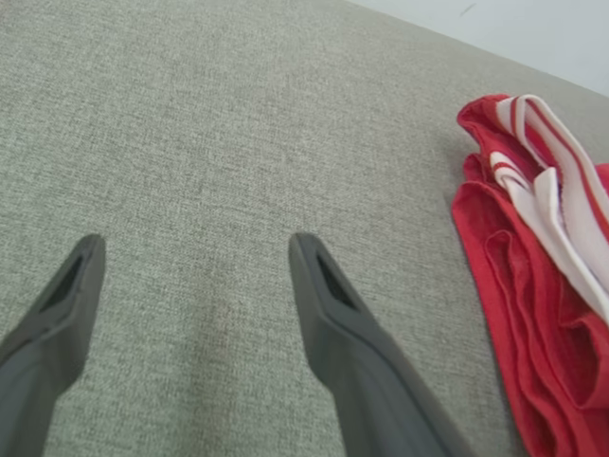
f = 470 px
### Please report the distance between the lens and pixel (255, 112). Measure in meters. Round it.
0.21

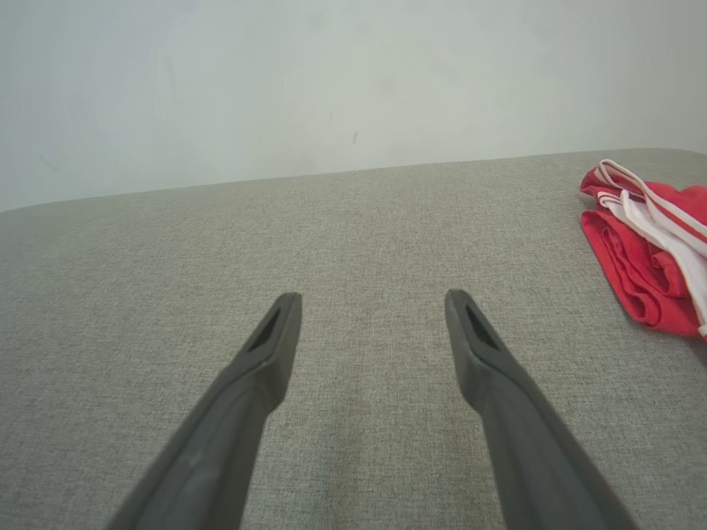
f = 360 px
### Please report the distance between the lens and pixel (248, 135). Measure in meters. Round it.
0.60

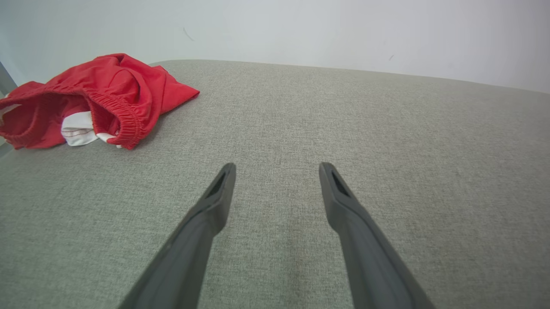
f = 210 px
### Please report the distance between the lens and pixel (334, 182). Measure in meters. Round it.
0.09

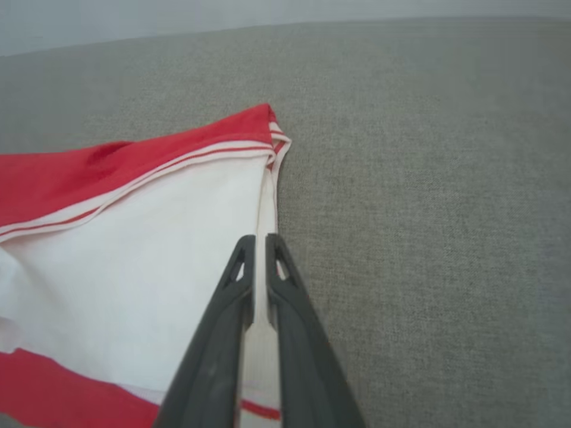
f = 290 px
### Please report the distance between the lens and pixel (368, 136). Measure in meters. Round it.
0.19

